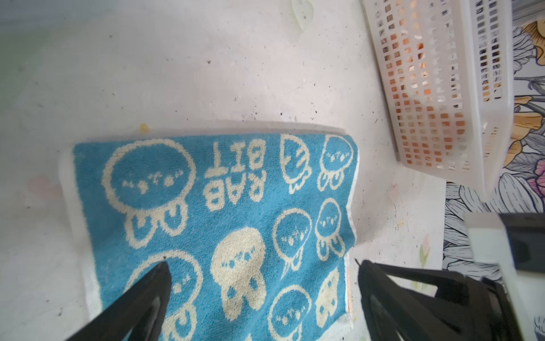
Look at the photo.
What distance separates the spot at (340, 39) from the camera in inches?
9.6

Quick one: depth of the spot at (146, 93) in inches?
5.2

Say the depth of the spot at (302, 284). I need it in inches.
8.3

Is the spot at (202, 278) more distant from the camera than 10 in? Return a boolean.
False

